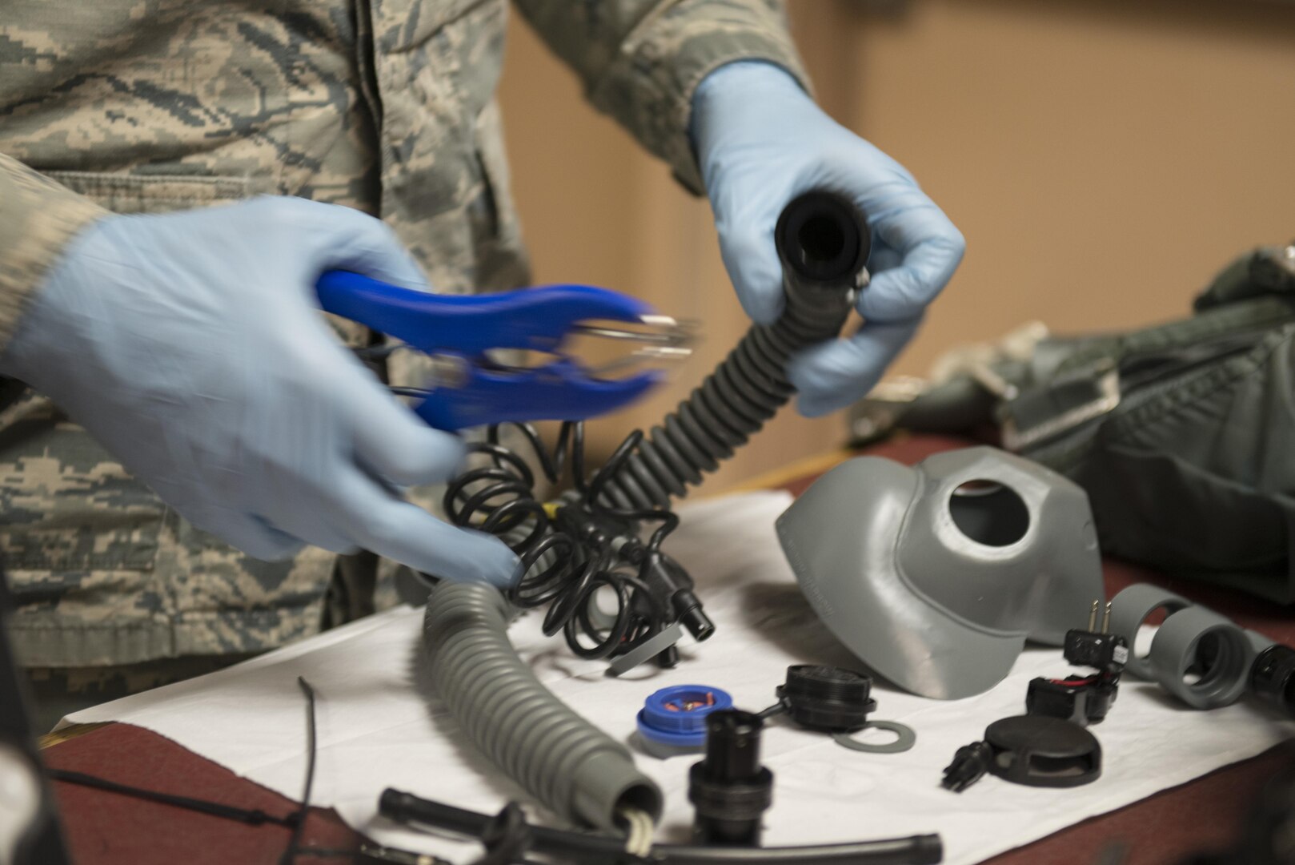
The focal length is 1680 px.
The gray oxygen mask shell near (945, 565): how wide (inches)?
Something like 3.9 inches.
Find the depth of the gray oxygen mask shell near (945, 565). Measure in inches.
That's 26.4 inches.
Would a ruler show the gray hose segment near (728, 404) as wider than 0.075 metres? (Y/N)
N.
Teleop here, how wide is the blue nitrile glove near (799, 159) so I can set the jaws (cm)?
9.2 centimetres wide.
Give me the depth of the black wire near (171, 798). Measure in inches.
It's roughly 23.3 inches from the lens.
